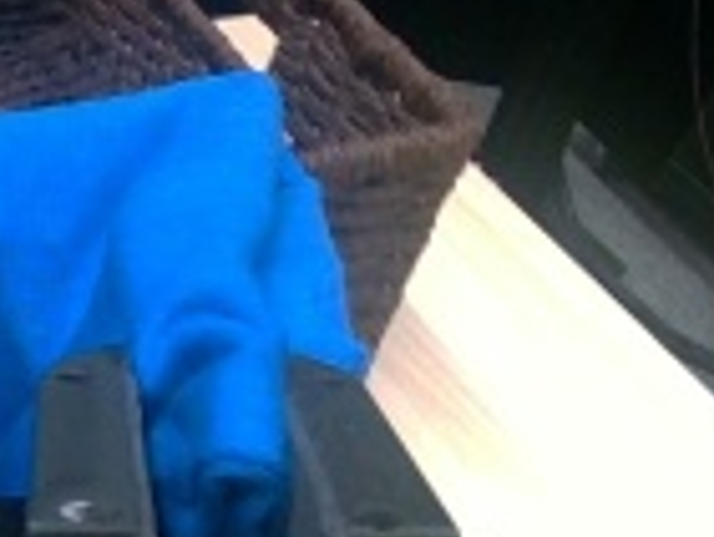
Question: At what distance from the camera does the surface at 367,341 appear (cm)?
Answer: roughly 36.0 cm

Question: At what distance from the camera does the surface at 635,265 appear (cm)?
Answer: roughly 184.8 cm

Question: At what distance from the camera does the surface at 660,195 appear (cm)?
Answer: roughly 170.7 cm

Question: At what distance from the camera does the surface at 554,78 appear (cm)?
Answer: roughly 160.2 cm

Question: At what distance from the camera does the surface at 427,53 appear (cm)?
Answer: roughly 167.0 cm

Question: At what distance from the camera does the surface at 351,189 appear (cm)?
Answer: roughly 30.0 cm

